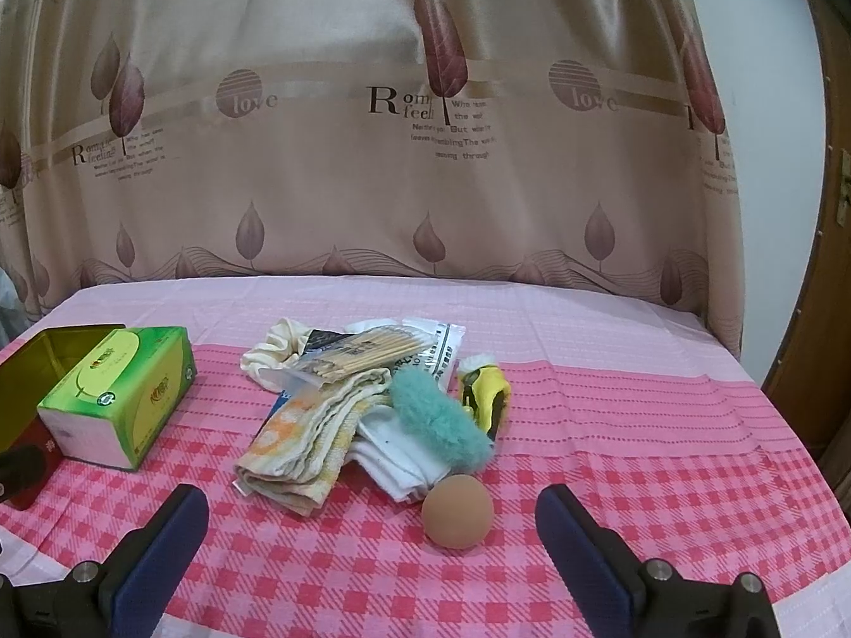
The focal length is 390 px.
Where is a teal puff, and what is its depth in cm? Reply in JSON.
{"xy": [432, 417], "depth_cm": 22.9}
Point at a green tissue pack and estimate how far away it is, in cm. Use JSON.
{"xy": [105, 414], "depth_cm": 23.2}
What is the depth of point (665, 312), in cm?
48.9
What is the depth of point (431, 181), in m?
0.478
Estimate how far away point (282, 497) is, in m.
0.236
